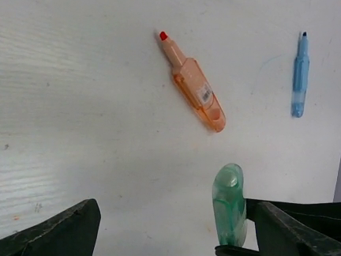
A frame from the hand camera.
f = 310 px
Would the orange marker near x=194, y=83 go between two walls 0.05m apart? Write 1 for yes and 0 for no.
1
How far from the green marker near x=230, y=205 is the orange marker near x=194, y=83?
Roughly 0.160m.
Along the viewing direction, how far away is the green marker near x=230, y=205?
Roughly 0.144m.
